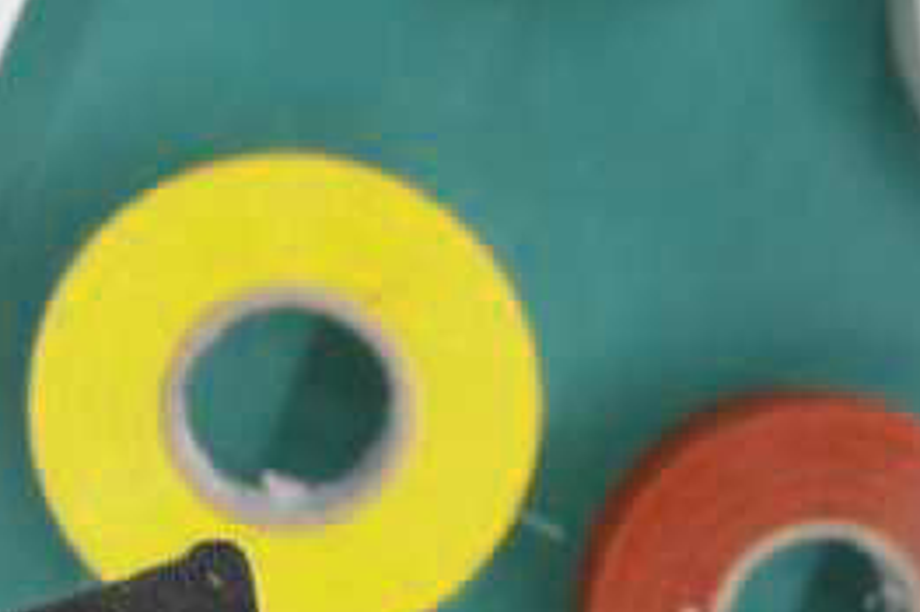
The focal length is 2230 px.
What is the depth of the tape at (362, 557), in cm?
33.2
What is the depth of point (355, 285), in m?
0.333
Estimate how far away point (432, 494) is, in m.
0.341
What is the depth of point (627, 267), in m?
0.358
